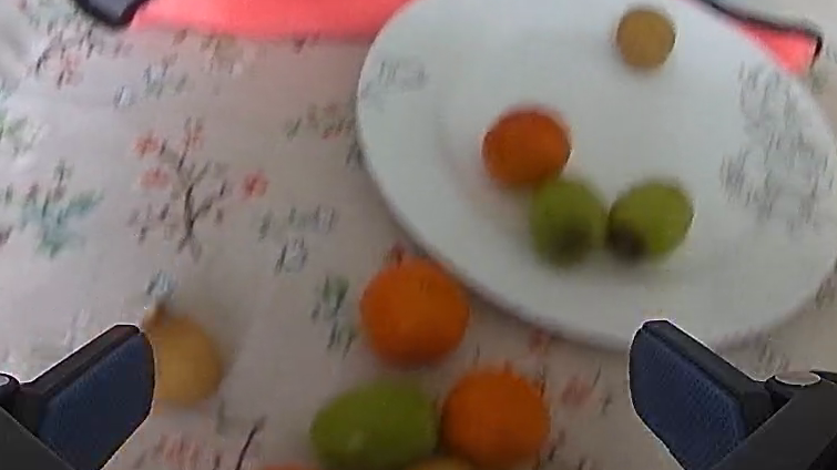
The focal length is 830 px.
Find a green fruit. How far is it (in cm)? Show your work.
Location: (377, 427)
Endpoints: (315, 450), (435, 411)
Apparent size = √((435 − 315)² + (450 − 411)²) = 126 px
True size ≈ 3.4 cm
Depth = focal length × true size ÷ apparent size = 830 × 3.4 ÷ 126 = 22.4 cm
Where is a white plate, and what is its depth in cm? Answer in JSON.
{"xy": [722, 122], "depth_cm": 34.4}
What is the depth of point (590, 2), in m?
0.382
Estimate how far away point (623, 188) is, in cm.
31.1
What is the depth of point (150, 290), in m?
0.259
